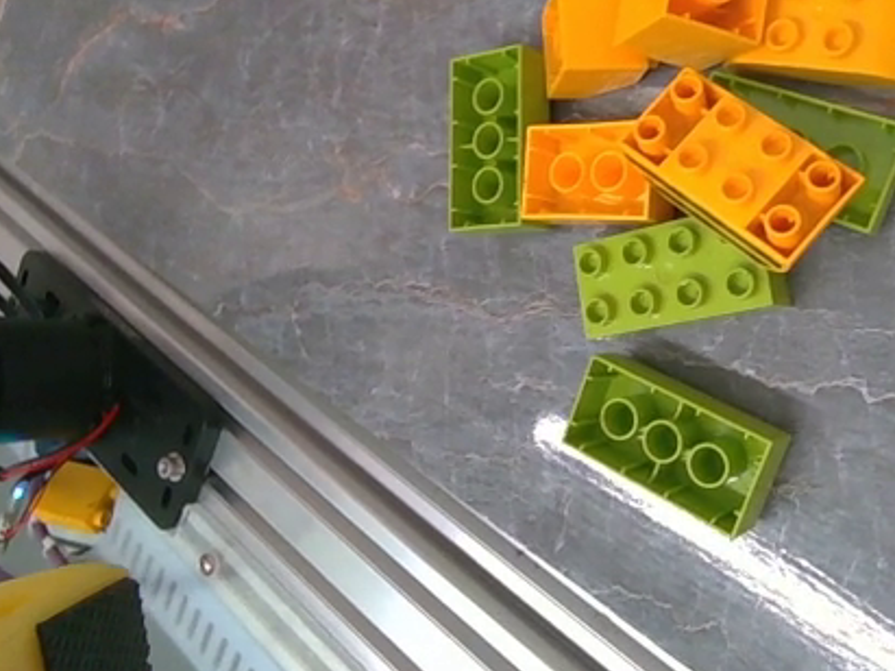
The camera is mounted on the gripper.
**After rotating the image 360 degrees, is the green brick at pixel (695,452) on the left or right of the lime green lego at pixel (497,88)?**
Right.

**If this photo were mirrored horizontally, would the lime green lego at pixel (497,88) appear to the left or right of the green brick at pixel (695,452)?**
Right.

